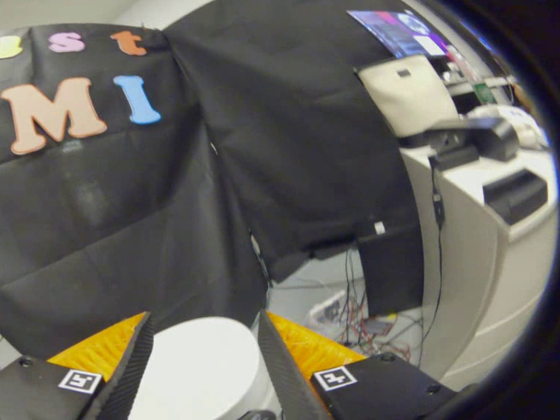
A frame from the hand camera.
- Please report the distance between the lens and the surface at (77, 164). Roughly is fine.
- Approximately 55 cm
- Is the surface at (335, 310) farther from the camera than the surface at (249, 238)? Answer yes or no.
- No
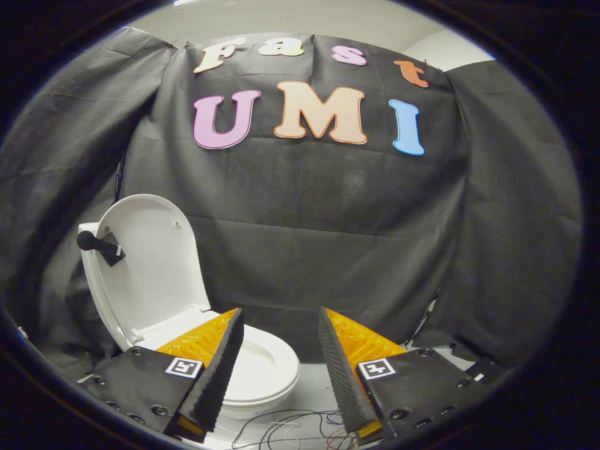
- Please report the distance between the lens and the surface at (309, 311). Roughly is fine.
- Approximately 83 cm
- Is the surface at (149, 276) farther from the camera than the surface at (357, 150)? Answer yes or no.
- No
